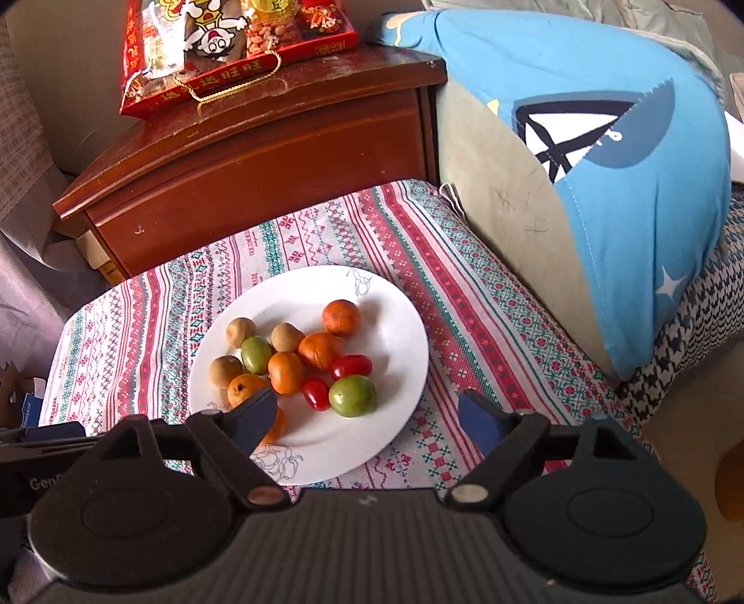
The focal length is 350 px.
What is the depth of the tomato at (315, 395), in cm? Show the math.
Actual span ≈ 2.4 cm
Edge pixels: (315, 377), (316, 409)
Span in the image = sqrt((316 - 315)^2 + (409 - 377)^2) = 32 px
Depth = focal length * actual span / span in the image = 350 * 2.4 / 32 = 26.2 cm
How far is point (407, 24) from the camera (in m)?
0.33
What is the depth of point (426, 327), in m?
0.28
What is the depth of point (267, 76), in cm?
38.2
